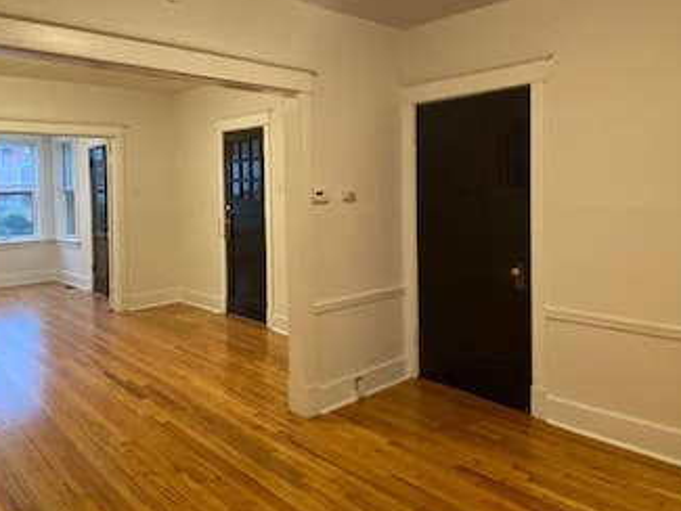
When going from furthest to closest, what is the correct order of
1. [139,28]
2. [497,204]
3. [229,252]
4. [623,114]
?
1. [229,252]
2. [497,204]
3. [623,114]
4. [139,28]

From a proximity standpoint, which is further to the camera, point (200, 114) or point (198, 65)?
point (200, 114)

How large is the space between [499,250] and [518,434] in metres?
1.14

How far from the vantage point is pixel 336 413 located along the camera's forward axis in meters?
3.65

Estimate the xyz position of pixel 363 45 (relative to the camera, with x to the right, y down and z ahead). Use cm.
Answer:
(15, -153, 371)

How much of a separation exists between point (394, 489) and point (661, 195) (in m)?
2.08

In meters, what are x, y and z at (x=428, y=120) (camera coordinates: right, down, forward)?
(0.65, -1.04, 3.96)

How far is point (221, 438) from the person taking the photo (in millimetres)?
3221

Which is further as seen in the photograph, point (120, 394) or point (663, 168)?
point (120, 394)

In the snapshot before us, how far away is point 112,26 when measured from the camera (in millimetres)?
2401

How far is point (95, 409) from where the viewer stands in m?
3.57

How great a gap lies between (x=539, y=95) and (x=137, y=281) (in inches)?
200

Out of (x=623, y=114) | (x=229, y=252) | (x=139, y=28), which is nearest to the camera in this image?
(x=139, y=28)

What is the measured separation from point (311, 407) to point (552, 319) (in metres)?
1.63

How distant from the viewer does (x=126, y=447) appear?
308 centimetres

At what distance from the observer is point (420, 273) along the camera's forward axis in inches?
166

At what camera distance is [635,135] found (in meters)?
3.00

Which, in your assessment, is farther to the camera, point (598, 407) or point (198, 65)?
point (598, 407)

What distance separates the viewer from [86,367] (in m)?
4.40

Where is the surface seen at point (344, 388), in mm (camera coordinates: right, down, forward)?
(10, 893, 3806)

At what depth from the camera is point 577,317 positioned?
335cm

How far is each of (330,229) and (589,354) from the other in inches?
68.8

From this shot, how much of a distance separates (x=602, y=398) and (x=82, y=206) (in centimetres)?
703
